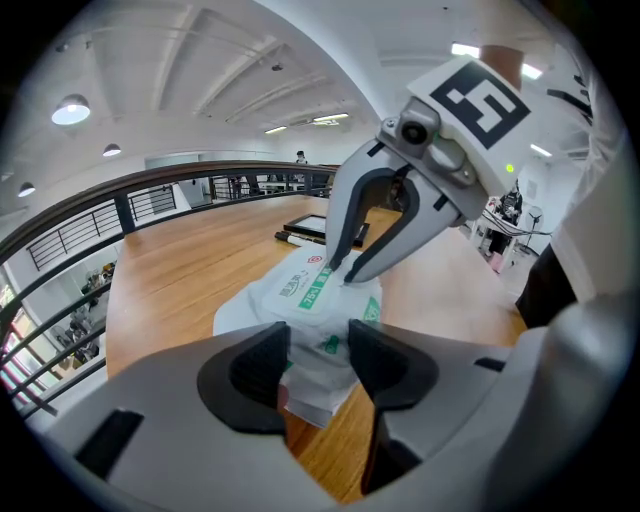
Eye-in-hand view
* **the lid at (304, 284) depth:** 5.0 inches
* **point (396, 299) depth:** 7.4 inches
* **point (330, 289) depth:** 4.8 inches
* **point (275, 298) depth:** 4.6 inches
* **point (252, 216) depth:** 19.4 inches
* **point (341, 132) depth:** 185.6 inches
